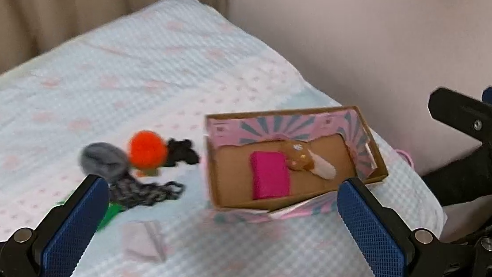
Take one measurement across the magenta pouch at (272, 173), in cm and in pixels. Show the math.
Physical span ≈ 7.1 cm
Edge pixels: (252, 175), (289, 173)
Span in the image = sqrt((289 - 252)^2 + (175 - 173)^2) = 37 px
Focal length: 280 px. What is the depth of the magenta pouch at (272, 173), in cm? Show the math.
Distance from the camera = focal length * physical span / span in the image = 280 * 7.1 / 37 = 53.7 cm
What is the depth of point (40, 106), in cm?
60.6
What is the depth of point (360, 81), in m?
0.746
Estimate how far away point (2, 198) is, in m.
0.447
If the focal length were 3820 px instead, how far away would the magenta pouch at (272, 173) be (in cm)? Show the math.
Distance from the camera = focal length * physical span / span in the image = 3820 * 7.1 / 37 = 733.0 cm
